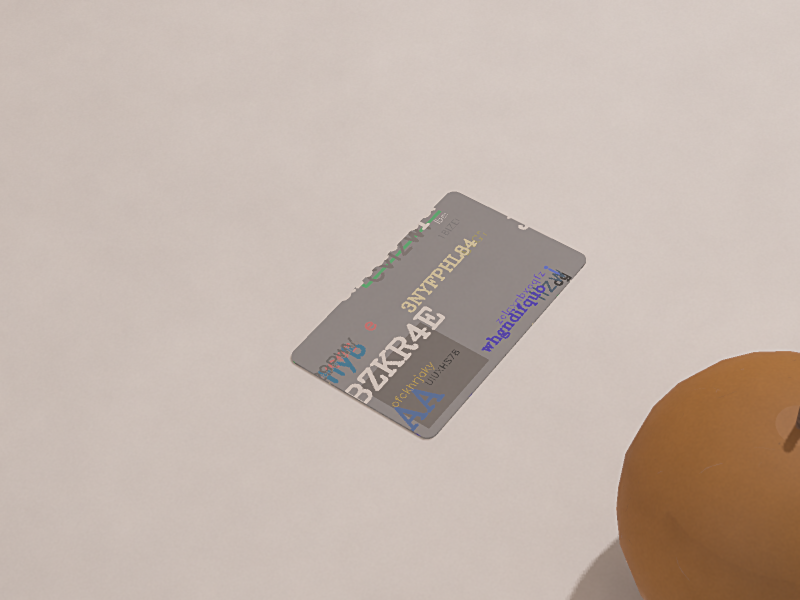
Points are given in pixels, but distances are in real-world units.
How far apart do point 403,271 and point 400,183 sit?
4.0 cm

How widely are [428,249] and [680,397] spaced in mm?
139

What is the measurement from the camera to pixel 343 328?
479 mm

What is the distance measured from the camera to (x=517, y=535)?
43.0cm

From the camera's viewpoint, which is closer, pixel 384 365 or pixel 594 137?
pixel 384 365

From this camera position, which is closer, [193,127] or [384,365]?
[384,365]

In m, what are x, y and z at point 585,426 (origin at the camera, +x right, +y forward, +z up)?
(0.054, 0.452, -0.037)

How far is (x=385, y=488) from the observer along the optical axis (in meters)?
0.442

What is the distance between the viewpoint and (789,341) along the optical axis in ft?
1.535

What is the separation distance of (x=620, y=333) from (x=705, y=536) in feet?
0.411

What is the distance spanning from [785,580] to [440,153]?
0.731 feet

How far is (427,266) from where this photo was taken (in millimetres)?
494

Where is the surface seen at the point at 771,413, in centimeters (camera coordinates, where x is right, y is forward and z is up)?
(8.6, 36.2, -2.6)

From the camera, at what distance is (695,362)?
0.465 m

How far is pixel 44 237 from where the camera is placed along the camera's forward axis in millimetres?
512

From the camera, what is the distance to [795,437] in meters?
0.357

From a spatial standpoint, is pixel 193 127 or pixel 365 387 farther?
pixel 193 127
